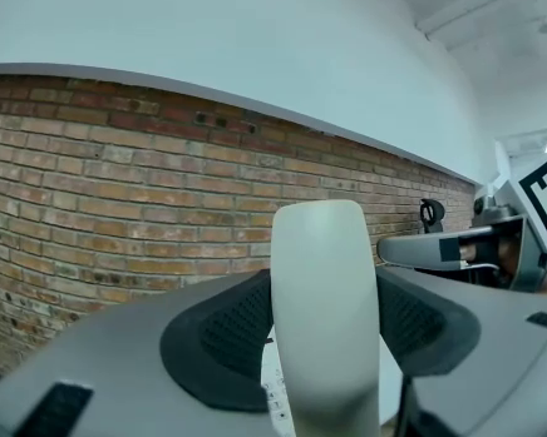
Compute the norm of the vector from the spot at [388, 145] to the handset at pixel [324, 334]. Report lengths in inches. Return JSON. -> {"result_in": 39.2}
Is it the spot at [197, 19] or the handset at pixel [324, 334] that's closer to the camera? Return JSON. -> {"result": "handset at pixel [324, 334]"}
Which lies at the greater depth: the spot at [244, 29] or the spot at [488, 159]? Return JSON. -> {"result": "spot at [488, 159]"}
What's farther from the viewpoint: the spot at [388, 145] or the spot at [169, 188]? Return JSON. -> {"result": "spot at [388, 145]"}
Depth of the spot at [311, 337] from the viewer in inches? Return JSON. -> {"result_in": 3.3}
Depth reading at the spot at [210, 33] in inches? Return JSON. -> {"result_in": 17.7}
